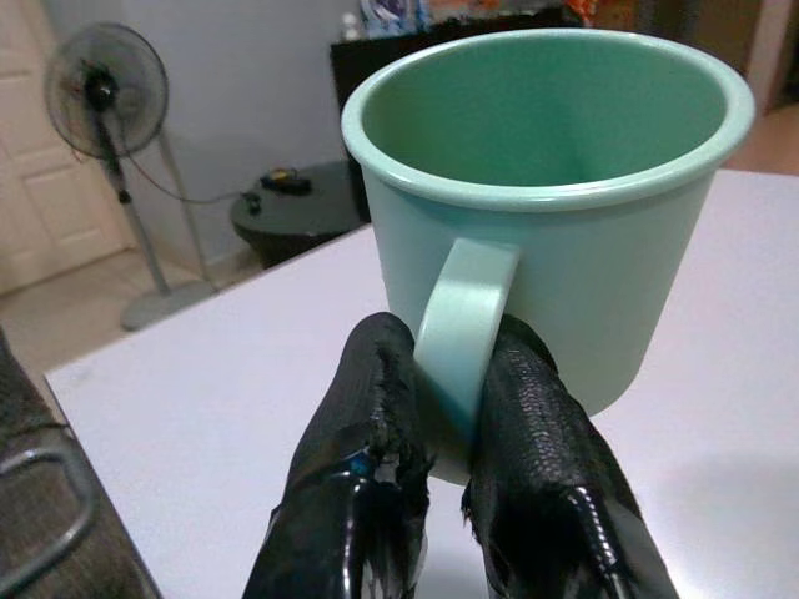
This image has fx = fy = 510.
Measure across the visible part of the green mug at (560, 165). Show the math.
True size ≈ 9.8 cm
Edge pixels: (523, 30), (623, 392)
Size in the image = √((623 − 523)² + (392 − 30)²) = 376 px
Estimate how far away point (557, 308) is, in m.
0.10
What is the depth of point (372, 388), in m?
0.07
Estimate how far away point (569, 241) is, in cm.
8.5
